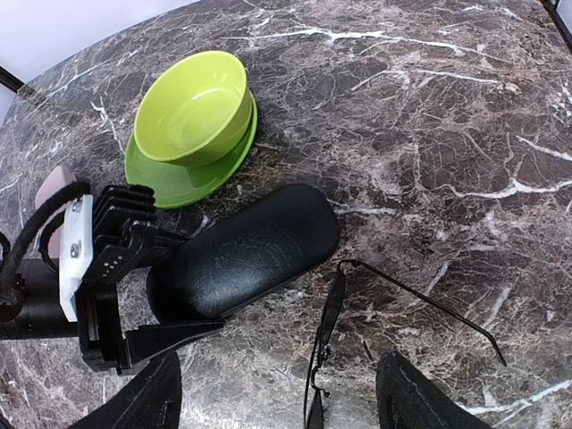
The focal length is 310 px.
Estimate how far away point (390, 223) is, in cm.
21.6
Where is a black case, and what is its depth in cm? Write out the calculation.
Pixel: (284, 234)
Opposite edges: (220, 223), (262, 294)
Size in pixels = √((262 - 220)² + (294 - 223)²) = 82 px
Physical size ≈ 5.8 cm
Depth = focal length × physical size / size in pixels = 310 × 5.8 / 82 = 21.9 cm
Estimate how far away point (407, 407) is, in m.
0.07
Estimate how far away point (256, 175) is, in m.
0.26
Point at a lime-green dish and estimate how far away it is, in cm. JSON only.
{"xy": [193, 113], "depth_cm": 28.4}
